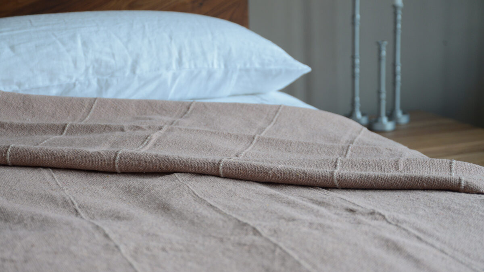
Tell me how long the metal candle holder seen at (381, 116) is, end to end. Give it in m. 0.2 m or so.
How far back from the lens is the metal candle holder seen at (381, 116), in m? About 1.7 m.
